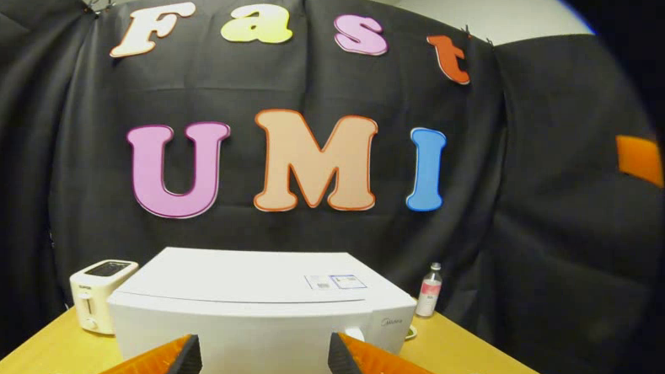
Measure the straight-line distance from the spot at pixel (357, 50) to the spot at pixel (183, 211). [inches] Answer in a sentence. They're about 31.4 in apart.
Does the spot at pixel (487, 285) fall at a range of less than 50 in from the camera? Yes
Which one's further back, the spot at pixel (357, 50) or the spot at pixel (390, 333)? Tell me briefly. The spot at pixel (357, 50), by depth.
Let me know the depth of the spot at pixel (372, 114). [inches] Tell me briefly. 31.5 in, roughly.
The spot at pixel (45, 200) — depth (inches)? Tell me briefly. Estimated at 17.4 in.
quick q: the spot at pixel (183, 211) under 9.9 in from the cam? No
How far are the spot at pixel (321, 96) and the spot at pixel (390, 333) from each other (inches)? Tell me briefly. ~27.3 in
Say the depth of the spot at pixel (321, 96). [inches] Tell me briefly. 29.6 in or so.
